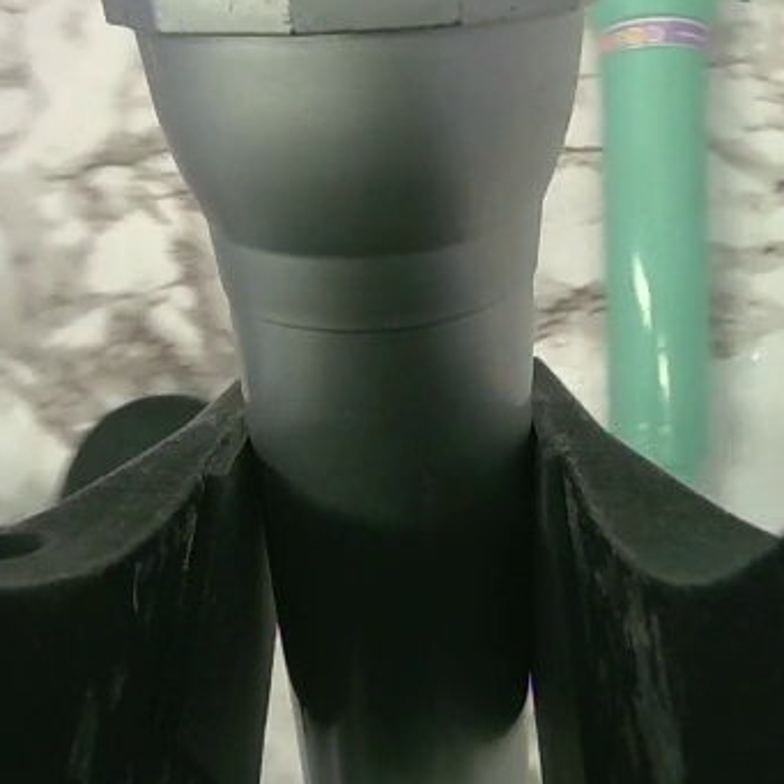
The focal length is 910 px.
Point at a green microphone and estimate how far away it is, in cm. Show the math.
Position in the image: (656, 164)
Edges: (604, 165), (707, 163)
Size in pixels = sqrt((707 - 604)^2 + (165 - 163)^2) = 103 px
Actual size ≈ 3.3 cm
Depth = focal length * actual size / size in pixels = 910 * 3.3 / 103 = 29.2 cm
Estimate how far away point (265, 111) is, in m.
0.074
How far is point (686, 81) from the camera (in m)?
0.285
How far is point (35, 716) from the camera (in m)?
0.055
